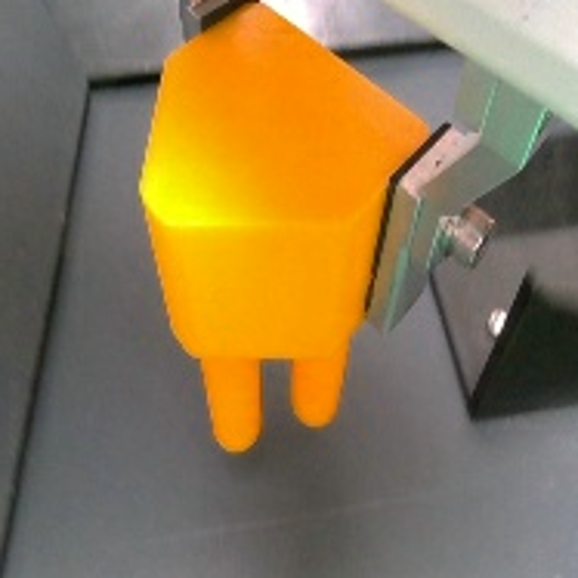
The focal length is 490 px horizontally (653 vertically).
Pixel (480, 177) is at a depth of 0.104 metres.
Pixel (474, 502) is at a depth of 0.209 metres.
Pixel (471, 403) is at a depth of 0.225 metres.
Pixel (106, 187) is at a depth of 0.305 metres.
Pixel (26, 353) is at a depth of 0.232 metres.
